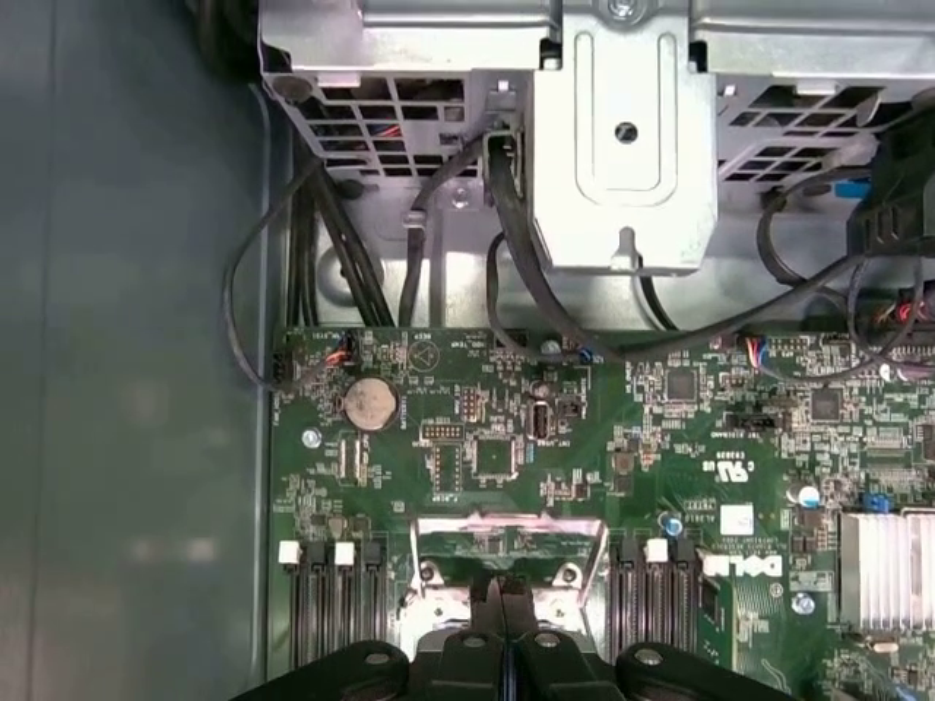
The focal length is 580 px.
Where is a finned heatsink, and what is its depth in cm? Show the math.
Location: (890, 571)
Endpoints: (887, 514), (887, 633)
Span in pixels = 633 − 514 = 119 px
Physical span ≈ 4.5 cm
Depth = focal length × physical span ÷ span in pixels = 580 × 4.5 ÷ 119 = 21.9 cm
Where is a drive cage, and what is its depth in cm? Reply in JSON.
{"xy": [627, 132], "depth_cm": 15.2}
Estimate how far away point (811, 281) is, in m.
0.214
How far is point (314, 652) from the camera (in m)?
0.223
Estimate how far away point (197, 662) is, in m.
0.175
